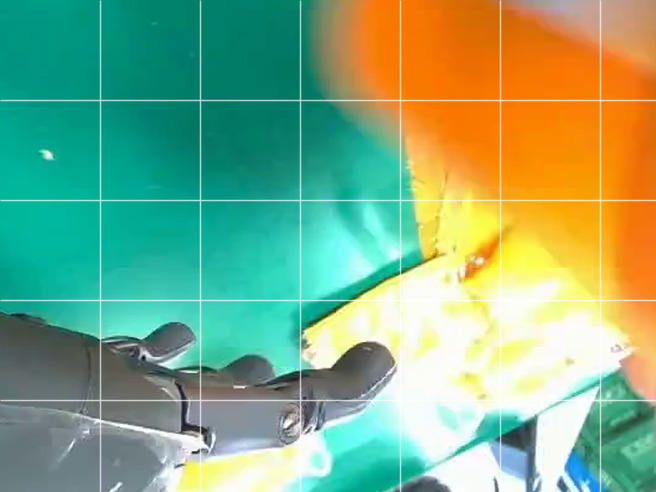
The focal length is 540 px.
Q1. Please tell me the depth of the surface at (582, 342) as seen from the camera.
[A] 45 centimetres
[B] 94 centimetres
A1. [A] 45 centimetres

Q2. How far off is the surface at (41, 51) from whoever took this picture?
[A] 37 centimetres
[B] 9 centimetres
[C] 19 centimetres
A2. [C] 19 centimetres

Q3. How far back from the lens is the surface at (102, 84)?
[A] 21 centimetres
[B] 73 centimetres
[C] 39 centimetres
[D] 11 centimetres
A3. [A] 21 centimetres

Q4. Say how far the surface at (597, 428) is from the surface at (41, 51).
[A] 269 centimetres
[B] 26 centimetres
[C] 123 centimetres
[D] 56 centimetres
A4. [A] 269 centimetres

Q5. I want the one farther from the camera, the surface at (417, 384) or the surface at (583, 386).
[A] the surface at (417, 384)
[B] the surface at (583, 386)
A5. [B] the surface at (583, 386)

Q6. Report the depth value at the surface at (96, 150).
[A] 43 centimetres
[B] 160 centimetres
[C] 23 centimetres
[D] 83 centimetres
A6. [C] 23 centimetres

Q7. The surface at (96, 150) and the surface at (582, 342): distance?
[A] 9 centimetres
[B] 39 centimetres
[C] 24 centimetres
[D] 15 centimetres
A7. [B] 39 centimetres

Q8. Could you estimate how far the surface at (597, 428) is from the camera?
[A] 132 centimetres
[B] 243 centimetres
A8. [B] 243 centimetres

